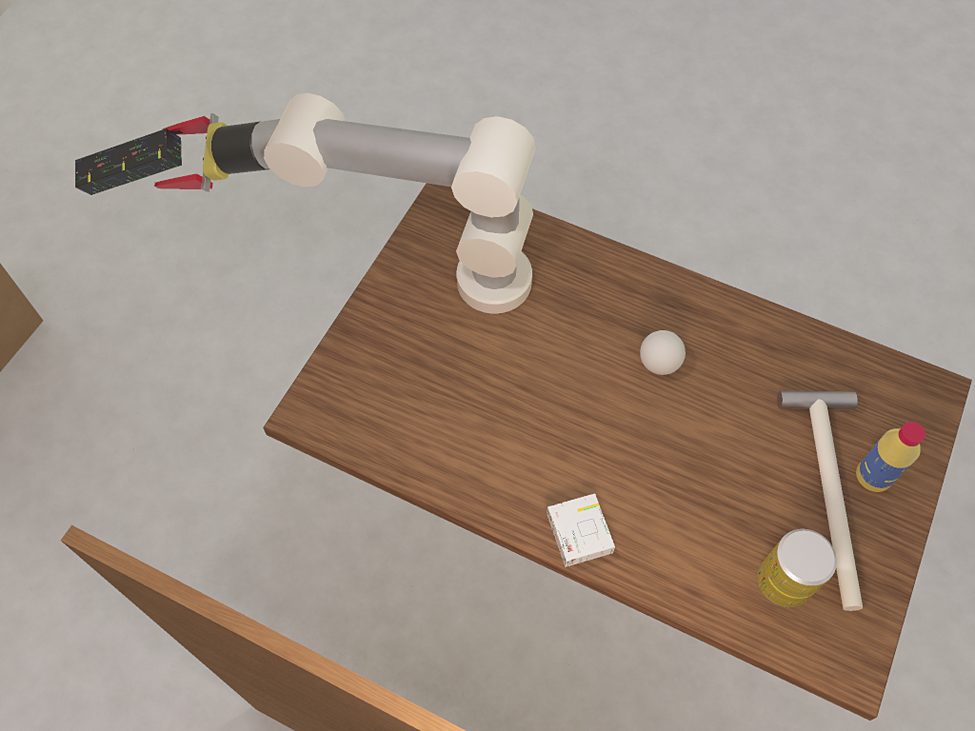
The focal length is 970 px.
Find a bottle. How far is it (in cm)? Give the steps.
Location: (890, 457)
Endpoints: (877, 442), (906, 469)
Size in pixels = √((906 − 877)² + (469 − 442)²) = 40 px
Physical size ≈ 5.1 cm
Depth = focal length × physical size / size in pixels = 970 × 5.1 / 40 = 123.7 cm
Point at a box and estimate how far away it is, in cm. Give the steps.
Location: (129, 162)
Endpoints: (122, 144), (134, 180)
Size in pixels = √((134 − 122)² + (180 − 144)²) = 38 px
Physical size ≈ 5.8 cm
Depth = focal length × physical size / size in pixels = 970 × 5.8 / 38 = 148.1 cm
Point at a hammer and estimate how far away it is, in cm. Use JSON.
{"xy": [830, 481], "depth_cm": 136.5}
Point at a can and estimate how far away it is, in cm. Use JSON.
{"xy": [797, 567], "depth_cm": 121.6}
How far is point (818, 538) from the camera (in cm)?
123.5
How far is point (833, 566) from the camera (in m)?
1.217
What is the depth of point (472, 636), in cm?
207.3
